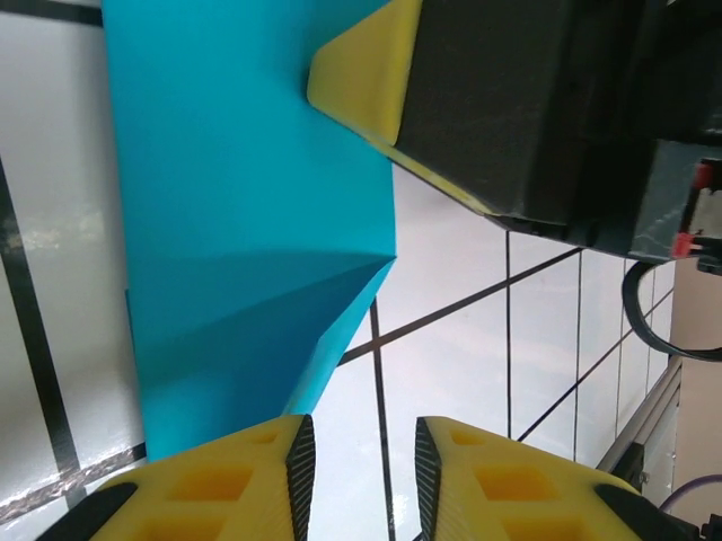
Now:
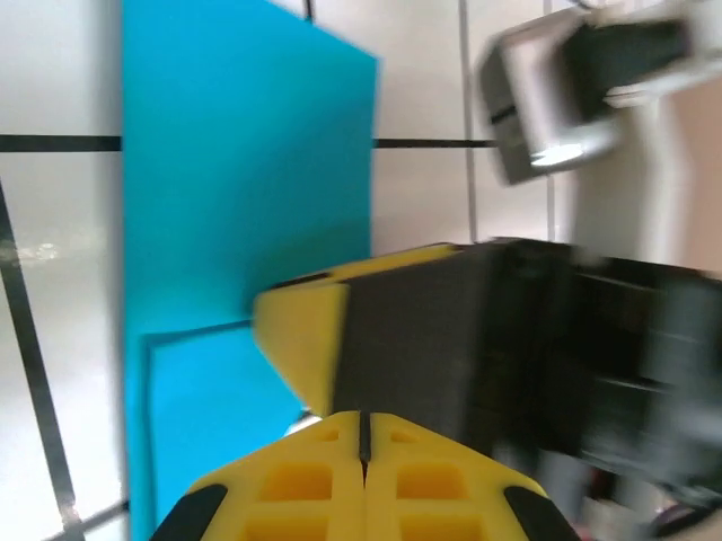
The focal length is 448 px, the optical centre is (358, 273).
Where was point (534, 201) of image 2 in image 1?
hidden
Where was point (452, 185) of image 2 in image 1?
hidden
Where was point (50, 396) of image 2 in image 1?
[40, 320]
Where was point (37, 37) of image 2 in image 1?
out of view
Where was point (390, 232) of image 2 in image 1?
hidden
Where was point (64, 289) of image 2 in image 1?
[56, 192]
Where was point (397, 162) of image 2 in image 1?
hidden
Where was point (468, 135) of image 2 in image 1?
hidden
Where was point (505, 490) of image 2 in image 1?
on the gripper
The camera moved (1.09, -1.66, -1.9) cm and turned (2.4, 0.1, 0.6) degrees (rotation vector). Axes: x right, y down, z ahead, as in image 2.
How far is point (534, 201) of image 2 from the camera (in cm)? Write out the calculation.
Match in image 1: hidden, so can't triangulate
Depth by eye ≈ 29.1 cm
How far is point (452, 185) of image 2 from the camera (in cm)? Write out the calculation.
Match in image 1: hidden, so can't triangulate
Depth by eye ≈ 22.6 cm
